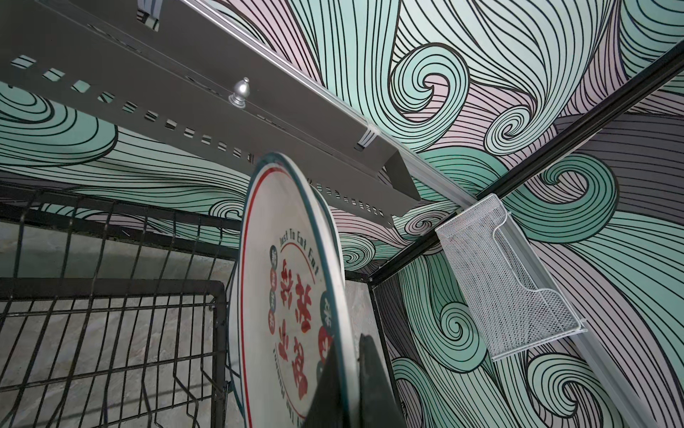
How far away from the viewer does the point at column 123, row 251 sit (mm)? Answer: 410 millimeters or so.
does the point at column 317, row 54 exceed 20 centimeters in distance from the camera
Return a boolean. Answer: True
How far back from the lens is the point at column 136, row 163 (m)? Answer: Its depth is about 0.378 meters.
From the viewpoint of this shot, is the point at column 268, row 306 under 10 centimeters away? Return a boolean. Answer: False
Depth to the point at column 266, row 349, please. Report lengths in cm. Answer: The camera is 19.4 centimeters from the point at column 266, row 349.
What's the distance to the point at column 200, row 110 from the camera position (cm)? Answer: Estimated at 18.4 centimeters.
